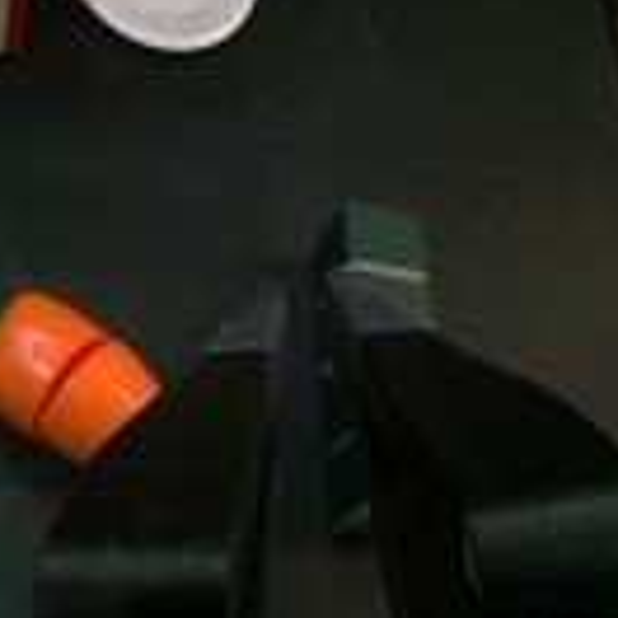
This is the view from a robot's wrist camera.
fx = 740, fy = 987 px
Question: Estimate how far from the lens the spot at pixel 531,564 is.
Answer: Depth: 7.6 centimetres.

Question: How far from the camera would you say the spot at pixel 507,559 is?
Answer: The depth is 7.6 centimetres.

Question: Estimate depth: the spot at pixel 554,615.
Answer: Around 7.5 centimetres.

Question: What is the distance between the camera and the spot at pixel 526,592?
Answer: The spot at pixel 526,592 sits about 7.5 centimetres away.

